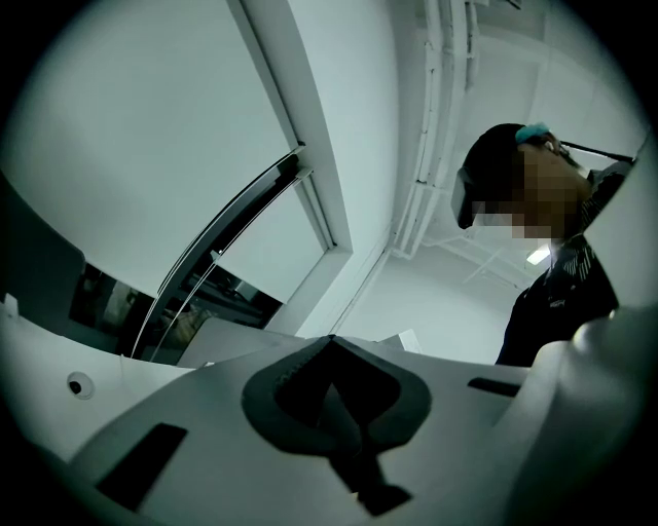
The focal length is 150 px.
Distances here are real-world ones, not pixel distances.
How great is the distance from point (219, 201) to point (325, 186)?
71.3cm

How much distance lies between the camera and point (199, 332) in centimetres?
42.8

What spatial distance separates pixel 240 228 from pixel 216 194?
0.790 ft

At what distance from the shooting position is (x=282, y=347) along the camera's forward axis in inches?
3.48

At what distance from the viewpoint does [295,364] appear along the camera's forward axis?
7.0 cm

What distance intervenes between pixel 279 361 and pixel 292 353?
0.011m

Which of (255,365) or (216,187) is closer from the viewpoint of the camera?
(255,365)

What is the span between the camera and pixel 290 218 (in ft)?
3.400

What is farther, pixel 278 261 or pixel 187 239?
pixel 278 261

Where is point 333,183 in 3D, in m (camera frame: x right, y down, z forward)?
(0.017, -0.544, 0.978)

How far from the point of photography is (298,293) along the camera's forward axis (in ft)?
4.630

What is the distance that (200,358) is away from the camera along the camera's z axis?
45.0 centimetres

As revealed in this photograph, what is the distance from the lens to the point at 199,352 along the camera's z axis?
1.455ft

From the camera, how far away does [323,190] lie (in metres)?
1.076

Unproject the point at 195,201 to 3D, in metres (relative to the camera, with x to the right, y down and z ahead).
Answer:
(-0.513, -0.236, 0.456)

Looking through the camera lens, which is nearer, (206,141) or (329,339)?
(329,339)

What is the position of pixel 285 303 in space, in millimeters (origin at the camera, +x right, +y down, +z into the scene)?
(-416, 364, 1356)

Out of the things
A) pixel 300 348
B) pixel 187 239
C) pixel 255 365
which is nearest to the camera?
pixel 255 365

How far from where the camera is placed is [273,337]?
816mm

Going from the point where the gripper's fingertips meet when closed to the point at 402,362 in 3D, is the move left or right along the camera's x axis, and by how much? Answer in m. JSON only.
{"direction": "right", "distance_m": 0.029}

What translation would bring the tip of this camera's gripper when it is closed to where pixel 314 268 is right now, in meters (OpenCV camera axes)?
(-0.176, -0.004, 1.414)

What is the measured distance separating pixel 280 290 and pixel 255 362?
4.050ft

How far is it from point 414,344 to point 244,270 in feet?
3.073

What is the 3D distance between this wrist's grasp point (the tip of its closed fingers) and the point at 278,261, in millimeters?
1066

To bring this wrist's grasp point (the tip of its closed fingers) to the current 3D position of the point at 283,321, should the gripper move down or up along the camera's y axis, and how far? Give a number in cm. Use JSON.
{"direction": "down", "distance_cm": 45.8}

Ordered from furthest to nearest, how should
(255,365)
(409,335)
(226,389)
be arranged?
(409,335), (255,365), (226,389)
